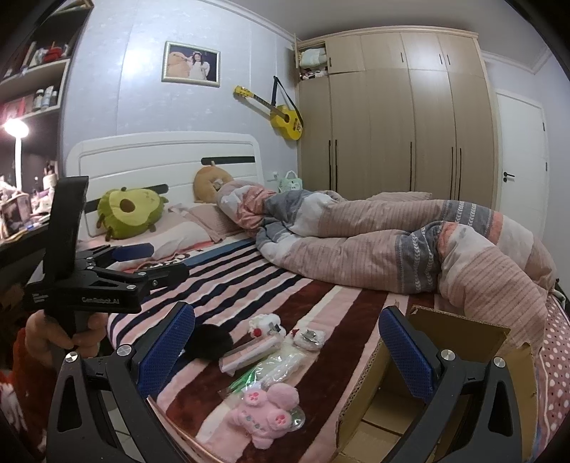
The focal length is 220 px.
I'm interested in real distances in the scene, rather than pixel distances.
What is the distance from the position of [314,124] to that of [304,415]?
2463 millimetres

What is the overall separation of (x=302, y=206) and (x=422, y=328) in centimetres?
67.0

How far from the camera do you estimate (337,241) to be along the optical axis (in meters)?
0.669

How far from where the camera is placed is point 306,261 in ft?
2.234

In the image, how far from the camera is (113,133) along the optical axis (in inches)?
34.15

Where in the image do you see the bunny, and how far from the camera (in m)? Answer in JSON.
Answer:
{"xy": [264, 413], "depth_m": 0.212}

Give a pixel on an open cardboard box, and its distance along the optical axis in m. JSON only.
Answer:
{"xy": [460, 328], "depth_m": 0.163}

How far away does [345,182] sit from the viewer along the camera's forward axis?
2152 mm

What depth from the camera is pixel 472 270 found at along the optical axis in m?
0.313

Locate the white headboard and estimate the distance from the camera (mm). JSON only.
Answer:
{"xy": [164, 157], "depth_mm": 1094}

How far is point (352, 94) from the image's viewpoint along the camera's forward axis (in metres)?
1.773

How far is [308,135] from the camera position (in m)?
2.225

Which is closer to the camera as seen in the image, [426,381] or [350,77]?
[426,381]

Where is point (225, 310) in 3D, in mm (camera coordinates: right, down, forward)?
(-145, 165, 509)

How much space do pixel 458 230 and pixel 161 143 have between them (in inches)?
56.88

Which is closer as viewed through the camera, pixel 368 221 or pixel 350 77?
pixel 368 221

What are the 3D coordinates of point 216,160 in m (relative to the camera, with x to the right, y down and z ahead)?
(-0.479, -0.581, 1.415)

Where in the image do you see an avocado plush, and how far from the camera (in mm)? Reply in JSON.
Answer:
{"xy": [128, 212], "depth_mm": 804}

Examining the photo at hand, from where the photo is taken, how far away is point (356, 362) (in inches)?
12.93

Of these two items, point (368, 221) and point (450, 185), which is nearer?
point (368, 221)

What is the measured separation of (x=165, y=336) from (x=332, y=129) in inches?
93.46
